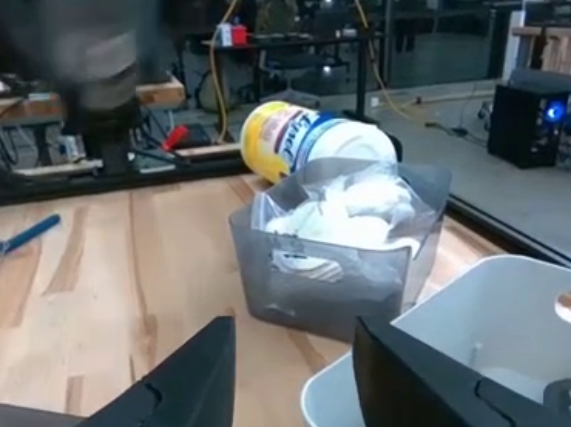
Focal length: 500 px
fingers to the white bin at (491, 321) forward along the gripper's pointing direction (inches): 7
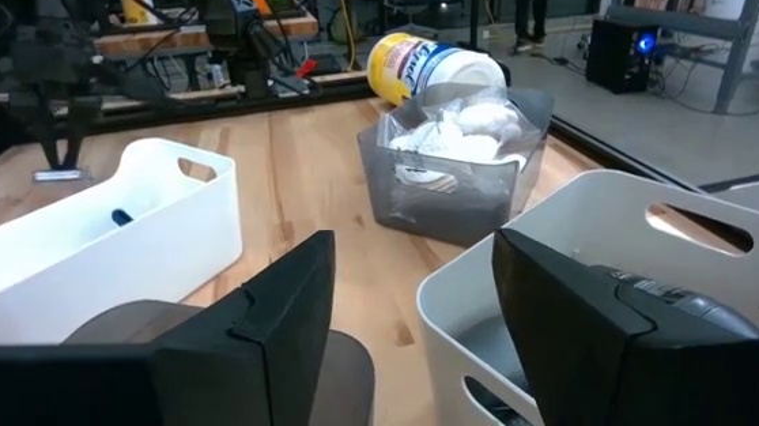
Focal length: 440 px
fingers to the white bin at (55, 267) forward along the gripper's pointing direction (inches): 5
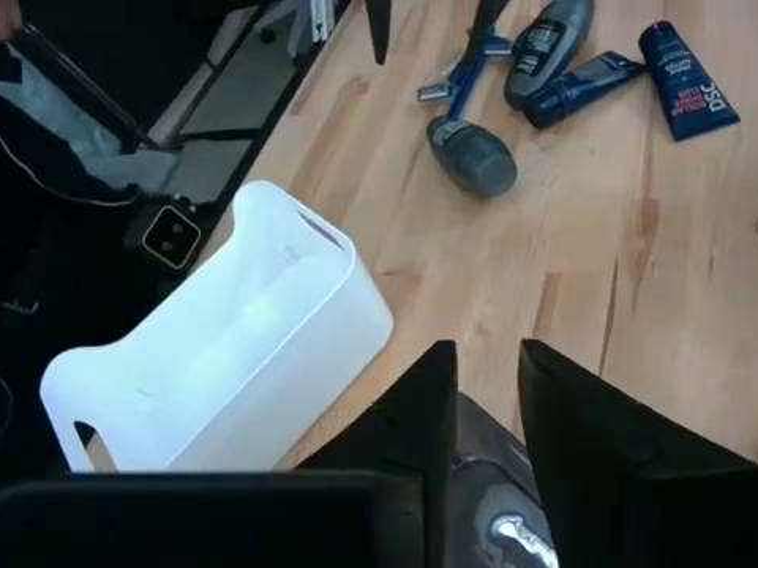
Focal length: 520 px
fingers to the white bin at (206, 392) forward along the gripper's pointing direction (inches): 9
